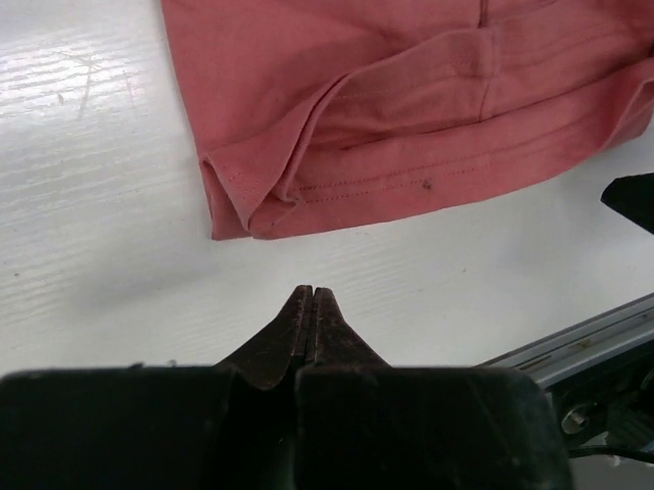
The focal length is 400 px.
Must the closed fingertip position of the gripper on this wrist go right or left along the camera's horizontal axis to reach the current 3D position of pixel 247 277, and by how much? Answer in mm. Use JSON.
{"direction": "left", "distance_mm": 35}

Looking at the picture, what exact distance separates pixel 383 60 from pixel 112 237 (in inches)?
5.52

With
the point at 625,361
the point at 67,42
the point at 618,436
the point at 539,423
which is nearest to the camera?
the point at 539,423

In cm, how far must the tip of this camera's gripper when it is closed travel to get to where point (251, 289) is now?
6.4

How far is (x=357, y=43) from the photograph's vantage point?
169 millimetres

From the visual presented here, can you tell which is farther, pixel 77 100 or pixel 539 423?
pixel 77 100

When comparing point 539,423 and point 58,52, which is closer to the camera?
point 539,423

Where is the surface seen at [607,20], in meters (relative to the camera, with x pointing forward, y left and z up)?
(0.202, -0.141, 0.117)

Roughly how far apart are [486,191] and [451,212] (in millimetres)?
22

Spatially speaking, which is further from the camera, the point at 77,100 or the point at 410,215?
the point at 410,215

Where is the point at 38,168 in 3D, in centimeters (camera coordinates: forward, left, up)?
(15.8, 11.7, 3.3)

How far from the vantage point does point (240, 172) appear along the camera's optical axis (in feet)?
0.531

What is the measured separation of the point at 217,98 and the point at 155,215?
5.8cm

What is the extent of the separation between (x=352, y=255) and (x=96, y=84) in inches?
5.40

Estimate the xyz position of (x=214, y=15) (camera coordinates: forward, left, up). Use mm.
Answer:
(154, 45, 92)

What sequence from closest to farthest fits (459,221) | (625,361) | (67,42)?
(67,42), (459,221), (625,361)

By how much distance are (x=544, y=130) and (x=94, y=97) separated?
211mm

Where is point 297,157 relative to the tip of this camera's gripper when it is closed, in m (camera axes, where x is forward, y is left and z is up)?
(0.019, 0.008, 0.055)

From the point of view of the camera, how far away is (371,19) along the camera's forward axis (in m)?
0.167

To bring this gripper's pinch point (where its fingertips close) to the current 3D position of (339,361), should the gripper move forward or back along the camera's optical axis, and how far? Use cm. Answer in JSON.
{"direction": "back", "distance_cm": 7.0}

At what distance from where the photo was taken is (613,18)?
20.2 cm

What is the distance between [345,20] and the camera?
165 mm

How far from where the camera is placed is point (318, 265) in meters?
0.211

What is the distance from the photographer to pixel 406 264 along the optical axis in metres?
0.227

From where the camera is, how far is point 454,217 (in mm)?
226

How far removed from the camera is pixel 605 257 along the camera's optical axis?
0.906 ft

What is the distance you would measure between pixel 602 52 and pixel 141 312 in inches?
10.60
